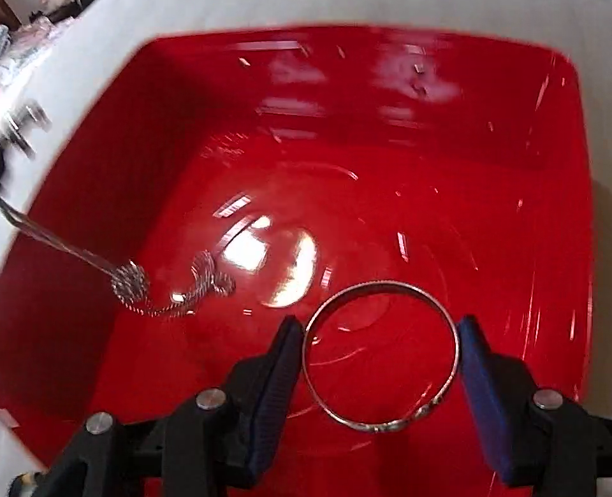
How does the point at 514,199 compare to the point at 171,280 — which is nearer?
the point at 514,199

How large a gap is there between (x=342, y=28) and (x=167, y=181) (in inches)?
5.58

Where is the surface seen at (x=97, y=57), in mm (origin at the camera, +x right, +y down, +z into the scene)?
(-249, -207, 361)

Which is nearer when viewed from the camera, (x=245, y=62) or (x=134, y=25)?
(x=245, y=62)

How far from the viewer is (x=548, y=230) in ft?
0.48

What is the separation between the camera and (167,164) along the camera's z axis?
0.798 feet

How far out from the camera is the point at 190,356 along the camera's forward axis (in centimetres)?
18.3

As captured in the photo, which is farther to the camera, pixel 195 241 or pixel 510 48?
pixel 195 241

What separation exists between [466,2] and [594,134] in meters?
0.16

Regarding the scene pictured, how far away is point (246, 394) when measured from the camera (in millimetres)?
86

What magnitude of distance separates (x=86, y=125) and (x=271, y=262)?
0.14m

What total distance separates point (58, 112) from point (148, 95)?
195mm

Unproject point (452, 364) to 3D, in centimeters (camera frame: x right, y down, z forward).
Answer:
(5.8, 4.8, 14.7)

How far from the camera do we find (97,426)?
70 millimetres

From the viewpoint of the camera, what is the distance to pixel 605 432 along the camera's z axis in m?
0.06

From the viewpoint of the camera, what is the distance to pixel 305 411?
0.16m

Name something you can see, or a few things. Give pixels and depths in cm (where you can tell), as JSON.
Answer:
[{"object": "thin silver bangle", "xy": [379, 425]}, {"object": "red bin", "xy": [507, 119], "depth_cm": 16.9}]

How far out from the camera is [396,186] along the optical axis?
193mm
